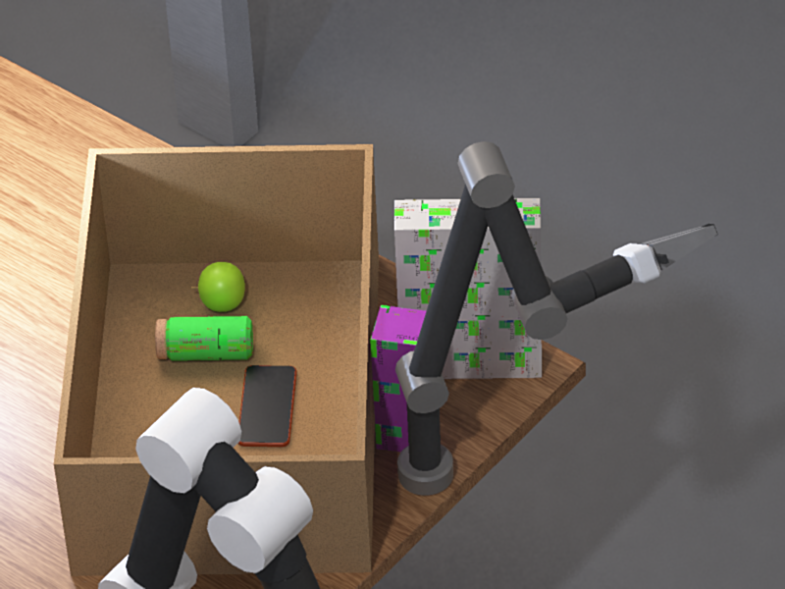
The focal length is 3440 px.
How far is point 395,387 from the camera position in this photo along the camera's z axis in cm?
462.2

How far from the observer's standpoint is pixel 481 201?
14.116ft

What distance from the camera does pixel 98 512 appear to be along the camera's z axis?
4.484 meters

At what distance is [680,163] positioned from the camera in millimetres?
6017

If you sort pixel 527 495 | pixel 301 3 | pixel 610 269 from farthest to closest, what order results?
pixel 301 3, pixel 527 495, pixel 610 269

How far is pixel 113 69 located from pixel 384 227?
656mm

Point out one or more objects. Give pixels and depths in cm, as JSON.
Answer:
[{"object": "jar", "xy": [204, 338], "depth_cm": 480.3}]

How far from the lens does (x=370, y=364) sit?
4632 mm

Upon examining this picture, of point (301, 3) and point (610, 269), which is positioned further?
point (301, 3)

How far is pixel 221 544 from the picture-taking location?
4048 millimetres

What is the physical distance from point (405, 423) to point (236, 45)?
142.7cm

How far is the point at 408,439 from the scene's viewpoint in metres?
4.616

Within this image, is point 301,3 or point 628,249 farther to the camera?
point 301,3

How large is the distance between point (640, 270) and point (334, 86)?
72.91 inches

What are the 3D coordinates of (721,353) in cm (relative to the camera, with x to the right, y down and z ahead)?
(54.4, 9.8, 568.6)

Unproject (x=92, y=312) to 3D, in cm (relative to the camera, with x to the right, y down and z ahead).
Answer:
(-41.6, 2.5, 477.0)

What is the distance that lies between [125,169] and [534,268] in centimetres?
75.2

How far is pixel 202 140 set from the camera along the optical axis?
20.017ft
